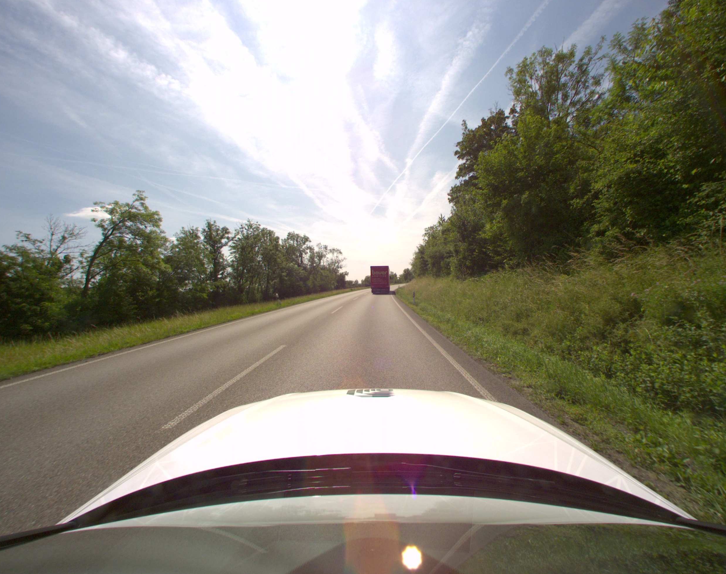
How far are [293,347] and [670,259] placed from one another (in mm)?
8301

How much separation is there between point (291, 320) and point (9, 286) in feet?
75.3

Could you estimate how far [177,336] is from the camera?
9.17 meters

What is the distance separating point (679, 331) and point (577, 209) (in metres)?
7.58

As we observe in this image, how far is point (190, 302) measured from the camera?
116ft

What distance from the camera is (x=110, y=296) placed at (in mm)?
23218

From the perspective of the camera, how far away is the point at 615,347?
498 centimetres

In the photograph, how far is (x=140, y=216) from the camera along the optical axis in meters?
23.6

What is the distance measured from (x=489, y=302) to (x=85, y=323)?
91.7 feet

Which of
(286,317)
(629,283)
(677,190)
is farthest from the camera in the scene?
(286,317)

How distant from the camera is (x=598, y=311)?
18.4ft

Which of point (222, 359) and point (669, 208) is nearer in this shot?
point (222, 359)

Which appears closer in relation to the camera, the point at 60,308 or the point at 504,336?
the point at 504,336

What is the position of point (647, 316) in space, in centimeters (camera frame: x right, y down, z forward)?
(477, 48, 471)

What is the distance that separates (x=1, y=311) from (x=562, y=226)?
3463cm

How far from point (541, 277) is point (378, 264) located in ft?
99.2

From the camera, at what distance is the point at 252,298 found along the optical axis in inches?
2141

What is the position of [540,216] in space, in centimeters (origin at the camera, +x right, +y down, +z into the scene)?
(690, -271, 1089)

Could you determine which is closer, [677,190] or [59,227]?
[677,190]

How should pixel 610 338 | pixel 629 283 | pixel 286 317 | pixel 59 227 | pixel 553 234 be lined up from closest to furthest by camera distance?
pixel 610 338
pixel 629 283
pixel 553 234
pixel 286 317
pixel 59 227

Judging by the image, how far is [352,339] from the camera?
784 cm

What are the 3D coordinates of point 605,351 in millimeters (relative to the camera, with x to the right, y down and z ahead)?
(4135, 1076, 4803)

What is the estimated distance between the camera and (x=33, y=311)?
19.2m
